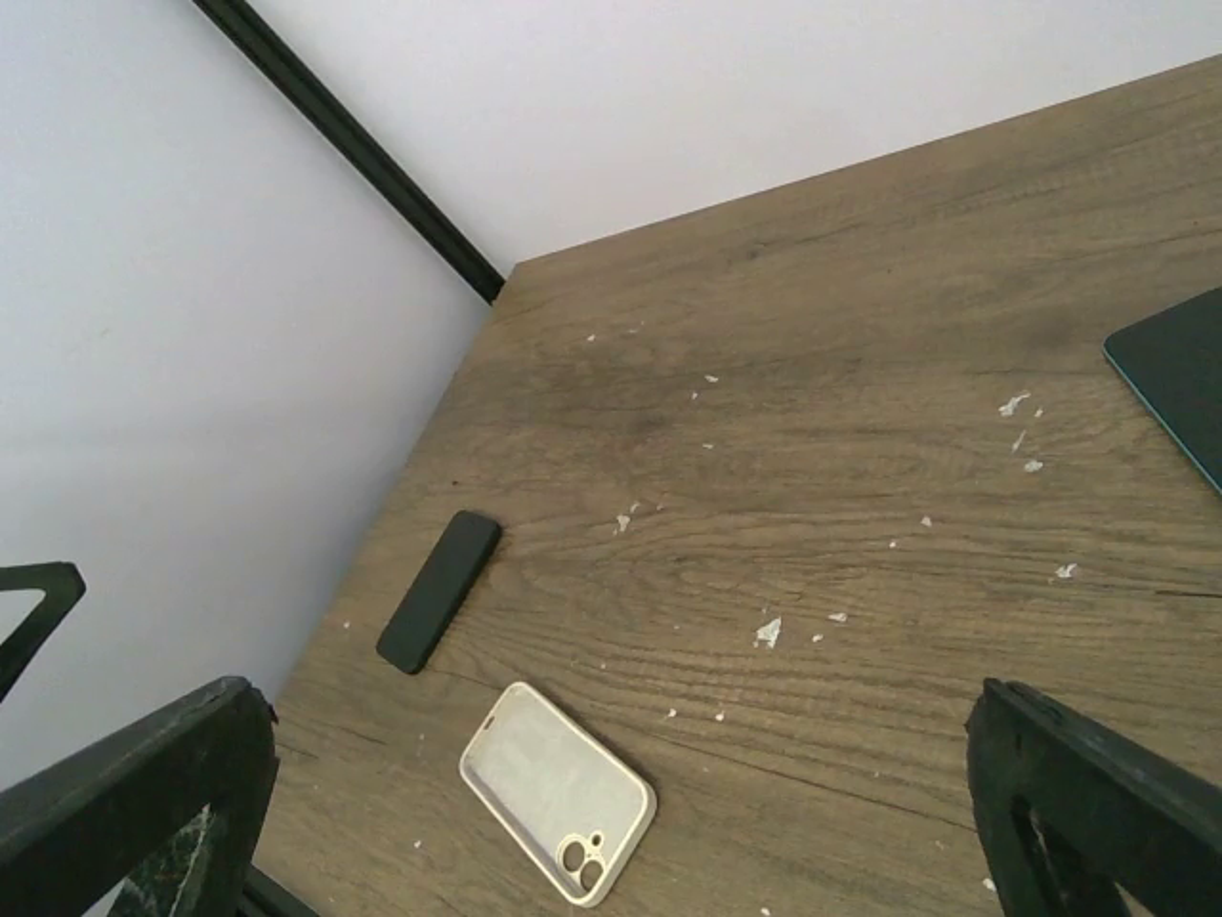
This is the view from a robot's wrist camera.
50 mm wide hole, the cream phone case at 562,793 pass or not
Answer yes or no.
No.
For this image, determine the depth of the cream phone case at 562,793. [millimetres] No need to be exact.
468 mm.
